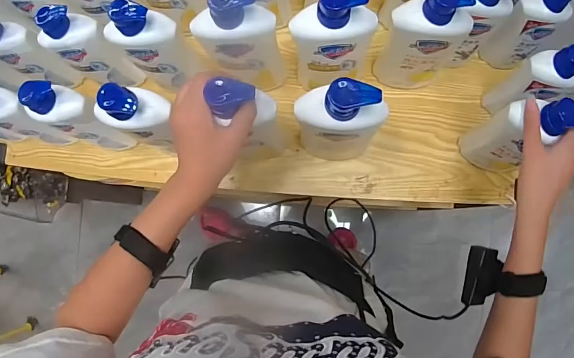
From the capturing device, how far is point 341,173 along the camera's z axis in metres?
0.613

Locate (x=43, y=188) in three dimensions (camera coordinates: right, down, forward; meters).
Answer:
(-0.629, 0.038, 0.928)

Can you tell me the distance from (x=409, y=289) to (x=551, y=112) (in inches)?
49.44

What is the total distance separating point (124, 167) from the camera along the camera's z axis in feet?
2.070

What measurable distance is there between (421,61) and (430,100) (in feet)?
0.436

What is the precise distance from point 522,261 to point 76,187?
3.208 feet

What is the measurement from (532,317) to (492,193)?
261 millimetres

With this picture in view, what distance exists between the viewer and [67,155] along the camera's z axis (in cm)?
65.3

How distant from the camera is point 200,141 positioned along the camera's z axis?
40.9 cm

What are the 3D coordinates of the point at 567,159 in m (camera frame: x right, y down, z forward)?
(0.310, -0.012, 0.371)

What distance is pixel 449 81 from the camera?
0.622 m

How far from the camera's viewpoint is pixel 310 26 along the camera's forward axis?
1.439 ft

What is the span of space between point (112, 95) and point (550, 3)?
0.554 metres

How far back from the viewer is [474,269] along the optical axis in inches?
17.43

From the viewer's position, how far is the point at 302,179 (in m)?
0.617

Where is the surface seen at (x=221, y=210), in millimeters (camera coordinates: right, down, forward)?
(-233, 115, 1443)

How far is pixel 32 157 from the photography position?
656mm
